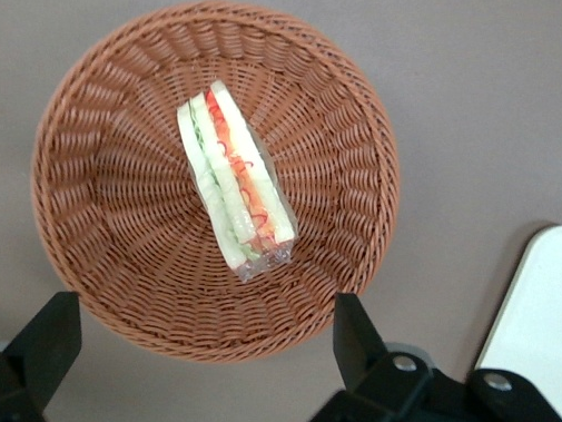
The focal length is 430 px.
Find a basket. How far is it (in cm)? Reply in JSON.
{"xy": [124, 227], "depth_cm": 38.8}
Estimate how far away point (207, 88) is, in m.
0.371
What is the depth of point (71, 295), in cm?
14.5
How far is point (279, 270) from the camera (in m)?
0.389
